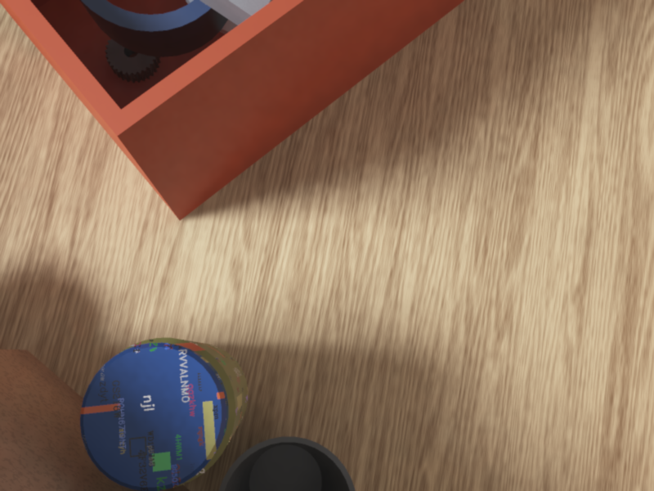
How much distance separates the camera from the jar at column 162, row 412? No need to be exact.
11 in.
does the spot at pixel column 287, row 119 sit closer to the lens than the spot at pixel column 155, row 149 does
No.
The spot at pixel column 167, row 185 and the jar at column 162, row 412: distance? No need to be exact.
6 in.
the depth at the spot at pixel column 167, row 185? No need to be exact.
14 in.
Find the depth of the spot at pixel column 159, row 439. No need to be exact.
11 in.
